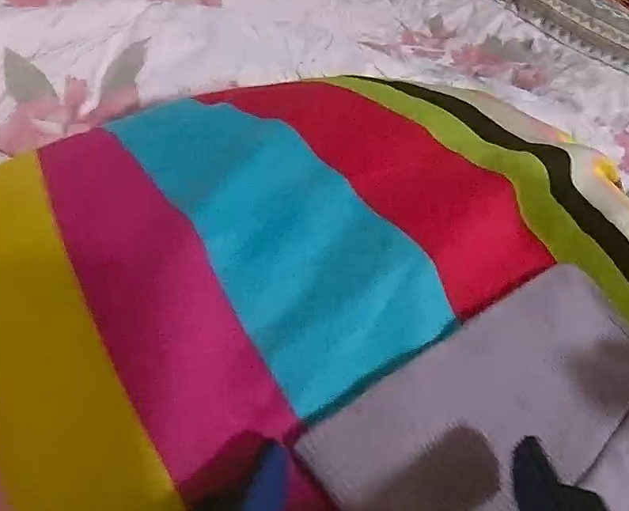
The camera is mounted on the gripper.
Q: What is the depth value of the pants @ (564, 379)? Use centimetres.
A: 14.0 centimetres
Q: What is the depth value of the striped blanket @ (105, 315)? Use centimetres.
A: 13.8 centimetres
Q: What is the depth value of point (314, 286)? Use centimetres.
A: 15.5 centimetres
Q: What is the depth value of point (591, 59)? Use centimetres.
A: 89.9 centimetres
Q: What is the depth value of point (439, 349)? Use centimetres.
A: 14.6 centimetres
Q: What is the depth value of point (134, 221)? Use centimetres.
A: 16.7 centimetres
